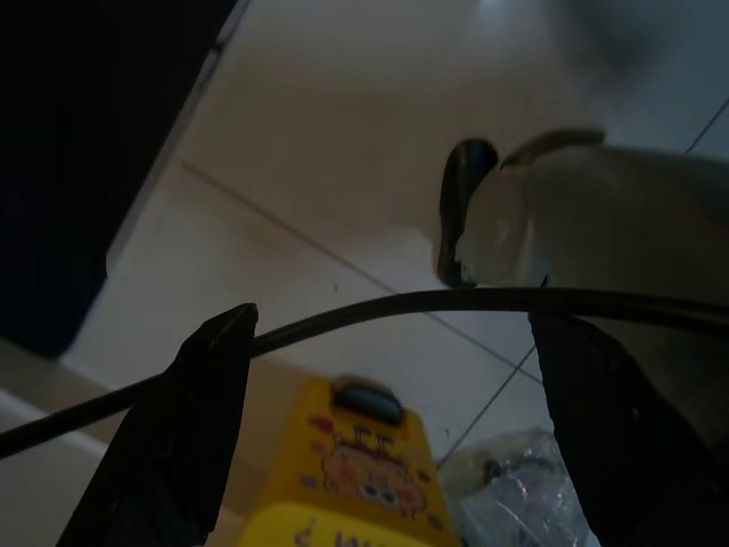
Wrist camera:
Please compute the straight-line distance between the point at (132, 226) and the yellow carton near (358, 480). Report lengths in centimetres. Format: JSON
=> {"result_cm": 41.7}
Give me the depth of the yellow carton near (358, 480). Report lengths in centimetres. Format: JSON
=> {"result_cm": 44.9}
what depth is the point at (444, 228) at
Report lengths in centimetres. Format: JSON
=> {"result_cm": 58.3}
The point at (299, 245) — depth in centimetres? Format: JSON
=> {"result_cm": 60.1}
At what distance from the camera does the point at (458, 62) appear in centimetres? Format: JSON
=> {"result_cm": 55.3}
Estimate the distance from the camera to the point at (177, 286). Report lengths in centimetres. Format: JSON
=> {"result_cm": 60.4}
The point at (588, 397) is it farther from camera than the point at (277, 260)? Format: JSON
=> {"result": false}
